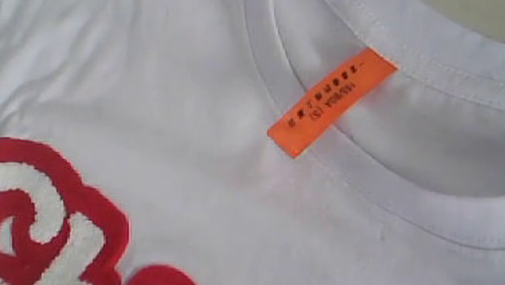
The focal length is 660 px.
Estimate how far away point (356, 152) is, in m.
0.236
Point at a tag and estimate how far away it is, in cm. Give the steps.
Location: (328, 100)
Opposite edges: (317, 83), (343, 113)
Size in pixels = sqrt((343 - 317)^2 + (113 - 83)^2) = 40 px
Physical size ≈ 1.5 cm
Depth = focal length * physical size / size in pixels = 660 * 1.5 / 40 = 24.8 cm
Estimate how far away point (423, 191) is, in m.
0.225
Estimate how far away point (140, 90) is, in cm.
28.6
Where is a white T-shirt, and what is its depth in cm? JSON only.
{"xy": [462, 257], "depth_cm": 22.1}
